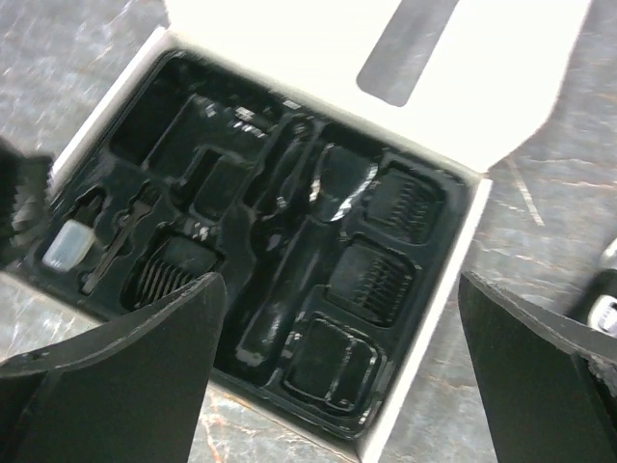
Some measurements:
nearer to lens (point [497, 156] / point [369, 87]) = Point [497, 156].
point [395, 69] camera range = 14.8 in.
3D distance between point [360, 346] and point [395, 69] = 9.9 in.
depth reading for point [360, 346] = 10.4 in.
